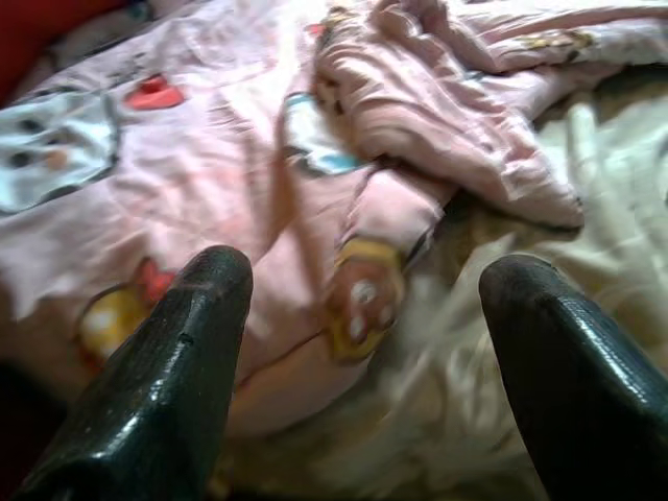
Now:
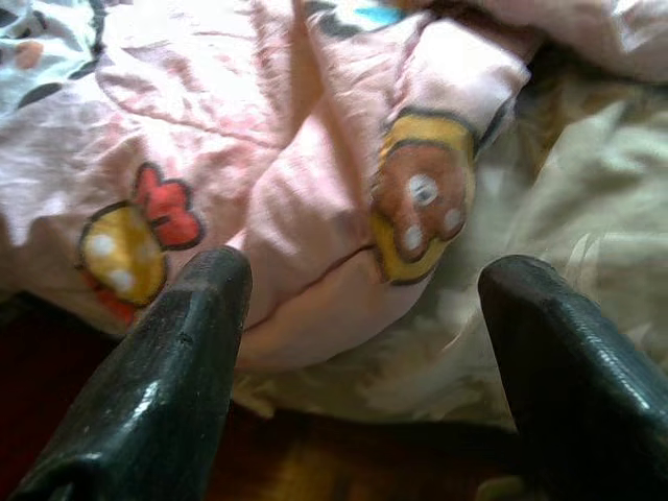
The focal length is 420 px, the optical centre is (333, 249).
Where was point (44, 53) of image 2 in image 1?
[67, 160]
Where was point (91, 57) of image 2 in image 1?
[106, 166]
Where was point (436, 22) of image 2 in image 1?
[380, 171]
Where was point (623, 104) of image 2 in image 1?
[515, 235]
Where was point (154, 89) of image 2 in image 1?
[158, 196]
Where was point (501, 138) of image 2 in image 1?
[428, 254]
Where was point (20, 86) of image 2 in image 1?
[43, 185]
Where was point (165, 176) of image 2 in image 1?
[162, 268]
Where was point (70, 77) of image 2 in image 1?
[87, 181]
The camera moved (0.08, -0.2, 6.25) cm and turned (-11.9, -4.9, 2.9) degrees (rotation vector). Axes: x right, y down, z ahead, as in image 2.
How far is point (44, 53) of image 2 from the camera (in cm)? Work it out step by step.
In image 1: (67, 160)
Lens distortion: small
Corrected for the turn = (67, 160) rotated by (11.9, 4.9, -2.9) degrees = (94, 84)
Shift in x = 94 - 44 = 50 px
Pixels from centre = 94 - 333 = -239 px
Depth = (focal length · move right - pixels from centre · move ahead) / shift = (420 · 0.08 - (-239) · 6.25) / 50 = (33.6 - (-1493.75)) / 50 = 1527.35 / 50 = 30.5 cm
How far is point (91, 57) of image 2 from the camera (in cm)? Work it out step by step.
In image 1: (106, 166)
Lens distortion: small
Corrected for the turn = (106, 166) rotated by (11.9, 4.9, -2.9) degrees = (132, 87)
Shift in x = 132 - 91 = 41 px
Pixels from centre = 132 - 333 = -201 px
Depth = (focal length · move right - pixels from centre · move ahead) / shift = (420 · 0.08 - (-201) · 6.25) / 41 = (33.6 - (-1256.25)) / 41 = 1289.85 / 41 = 31.5 cm
